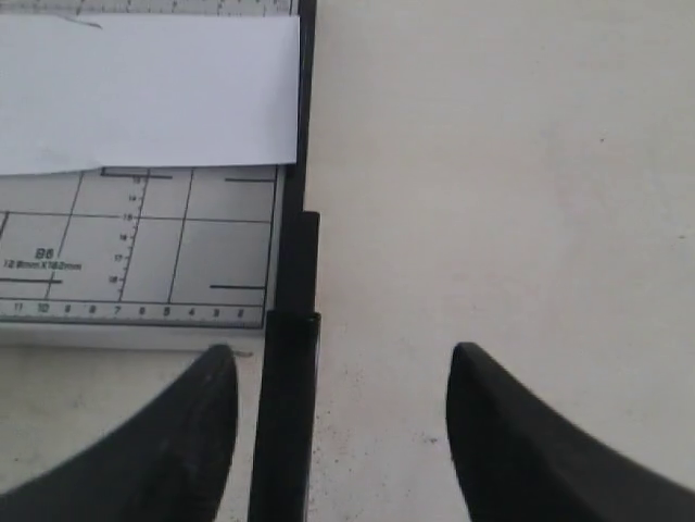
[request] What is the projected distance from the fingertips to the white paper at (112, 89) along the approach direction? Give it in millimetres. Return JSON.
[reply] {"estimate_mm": 183}
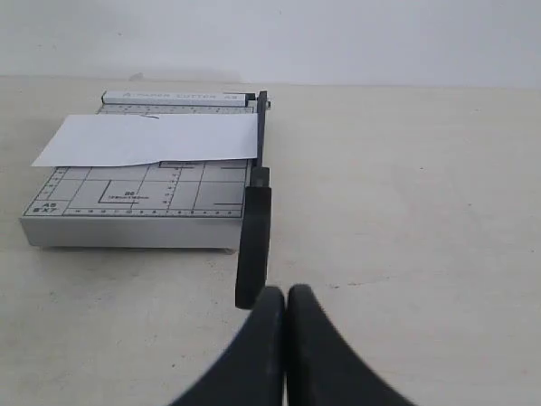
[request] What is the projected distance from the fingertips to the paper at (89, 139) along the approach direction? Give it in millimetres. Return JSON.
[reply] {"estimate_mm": 337}
